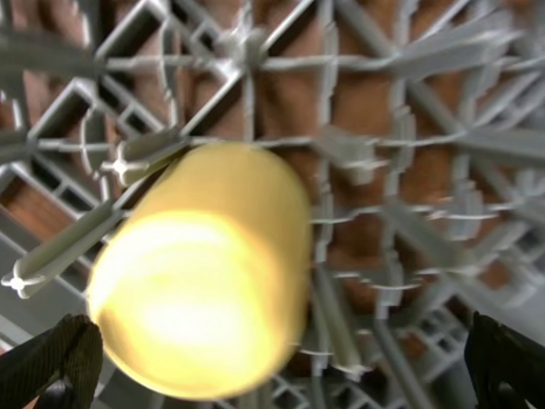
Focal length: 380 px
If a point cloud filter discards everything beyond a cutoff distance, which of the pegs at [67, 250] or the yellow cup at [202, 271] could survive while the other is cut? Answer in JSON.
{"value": "the yellow cup"}
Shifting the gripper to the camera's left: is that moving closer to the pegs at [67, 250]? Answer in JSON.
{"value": "yes"}
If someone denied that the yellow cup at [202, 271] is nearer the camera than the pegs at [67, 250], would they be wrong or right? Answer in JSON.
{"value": "wrong"}
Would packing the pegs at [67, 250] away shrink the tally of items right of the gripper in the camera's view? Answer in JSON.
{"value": "no"}
